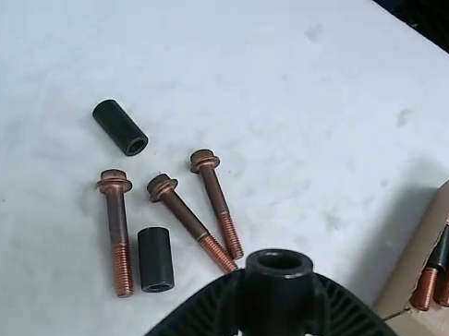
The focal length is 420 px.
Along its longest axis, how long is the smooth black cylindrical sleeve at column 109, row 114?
About 3.6 cm
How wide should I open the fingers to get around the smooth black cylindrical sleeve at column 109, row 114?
About 1.7 cm
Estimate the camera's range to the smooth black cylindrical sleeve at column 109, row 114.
About 25.4 cm
